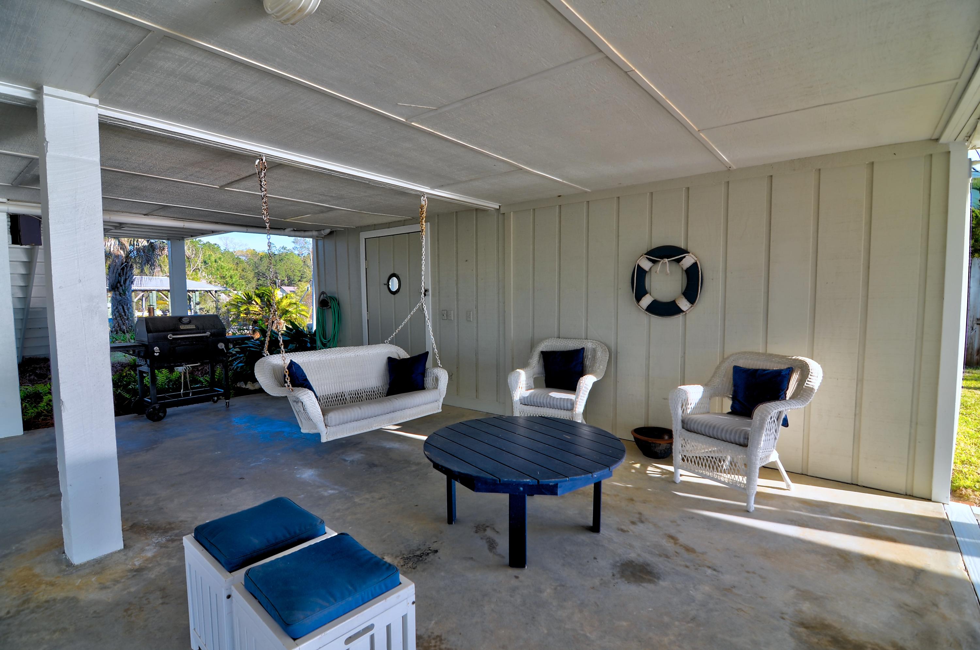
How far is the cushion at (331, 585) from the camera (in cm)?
140.1
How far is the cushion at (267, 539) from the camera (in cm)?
169.3
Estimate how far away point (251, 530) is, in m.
1.66
